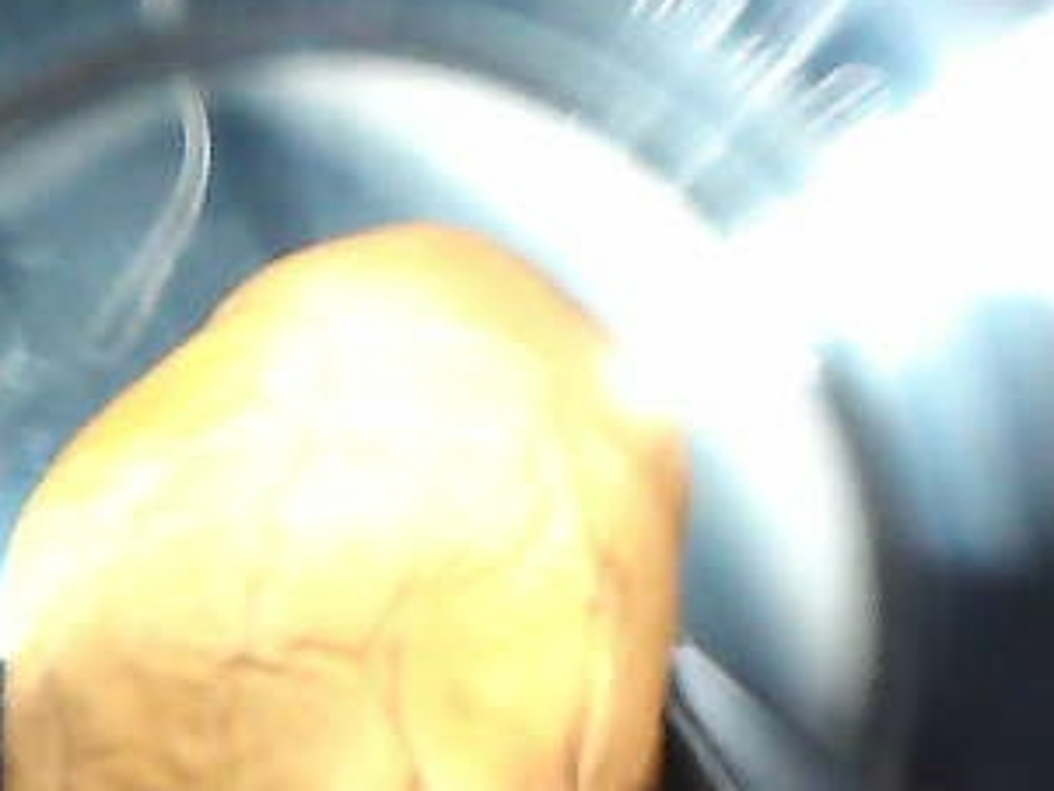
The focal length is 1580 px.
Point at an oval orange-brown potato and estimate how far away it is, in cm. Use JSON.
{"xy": [344, 579], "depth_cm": 9.9}
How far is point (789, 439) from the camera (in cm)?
16.8
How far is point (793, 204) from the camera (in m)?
0.17
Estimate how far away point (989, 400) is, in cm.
15.5
